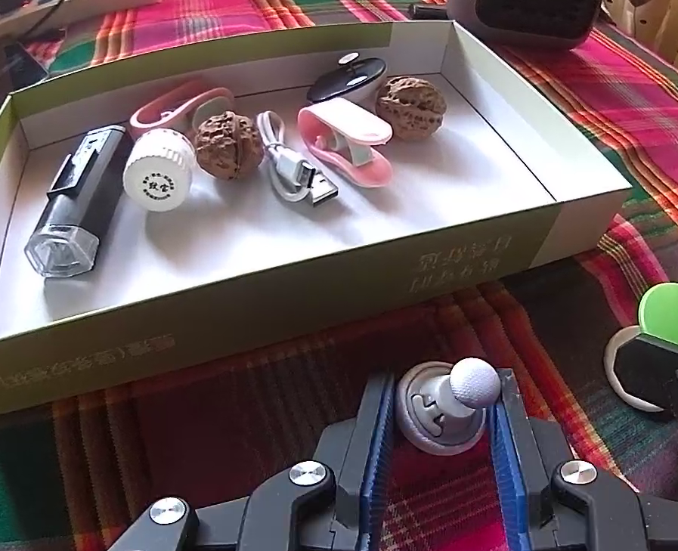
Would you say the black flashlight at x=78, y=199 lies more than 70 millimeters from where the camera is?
Yes.
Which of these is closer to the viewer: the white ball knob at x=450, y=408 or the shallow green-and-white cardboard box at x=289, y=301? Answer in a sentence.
Comparing how far the white ball knob at x=450, y=408 and the shallow green-and-white cardboard box at x=289, y=301 are from the camera, the nearer is the white ball knob.
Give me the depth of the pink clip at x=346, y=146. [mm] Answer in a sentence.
The distance between the lens and the pink clip at x=346, y=146 is 183 millimeters.
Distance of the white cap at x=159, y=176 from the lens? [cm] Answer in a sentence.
The camera is separated from the white cap at x=159, y=176 by 16.0 centimeters.
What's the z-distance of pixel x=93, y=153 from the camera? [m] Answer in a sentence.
Relative to the camera, pixel x=93, y=153 sits at a depth of 0.159 meters.
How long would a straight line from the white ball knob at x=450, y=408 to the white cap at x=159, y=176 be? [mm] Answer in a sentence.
The straight-line distance between the white ball knob at x=450, y=408 and the white cap at x=159, y=176 is 127 millimeters.
